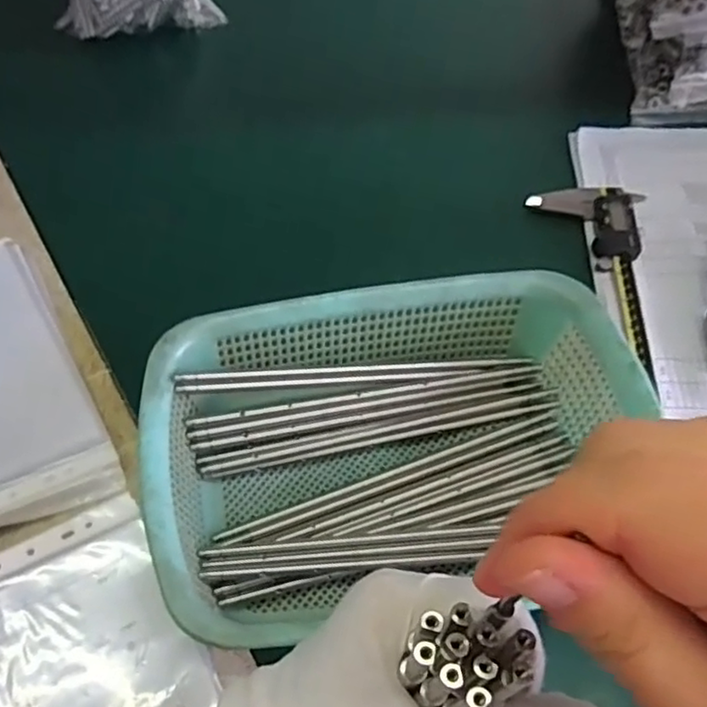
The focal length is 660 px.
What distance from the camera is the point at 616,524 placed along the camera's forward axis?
0.118 meters

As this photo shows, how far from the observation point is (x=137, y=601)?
0.360m

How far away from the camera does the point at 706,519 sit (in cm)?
11.0

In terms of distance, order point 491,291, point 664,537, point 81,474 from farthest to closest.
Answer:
1. point 491,291
2. point 81,474
3. point 664,537

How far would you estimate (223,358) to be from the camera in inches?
17.65

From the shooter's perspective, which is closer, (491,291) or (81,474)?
(81,474)

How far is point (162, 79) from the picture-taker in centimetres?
69.9

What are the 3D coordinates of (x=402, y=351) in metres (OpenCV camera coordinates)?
(0.033, 0.005, 0.487)

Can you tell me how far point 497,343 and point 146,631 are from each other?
1.020 feet

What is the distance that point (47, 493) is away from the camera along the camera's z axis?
407 mm

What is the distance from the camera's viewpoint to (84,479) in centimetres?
41.7

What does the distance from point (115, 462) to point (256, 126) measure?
405 millimetres

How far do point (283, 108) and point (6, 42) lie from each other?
279 millimetres

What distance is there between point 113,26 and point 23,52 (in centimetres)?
9.8

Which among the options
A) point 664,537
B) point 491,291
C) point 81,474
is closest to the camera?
point 664,537

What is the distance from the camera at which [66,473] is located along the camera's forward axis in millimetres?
412

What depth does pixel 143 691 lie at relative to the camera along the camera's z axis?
33.0 cm

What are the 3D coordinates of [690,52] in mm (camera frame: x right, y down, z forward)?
(263, -225, 618)

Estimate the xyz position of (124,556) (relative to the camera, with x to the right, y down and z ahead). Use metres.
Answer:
(-0.142, 0.125, 0.374)

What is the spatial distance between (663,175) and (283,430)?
400 mm

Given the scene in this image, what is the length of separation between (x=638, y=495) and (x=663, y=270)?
487 millimetres
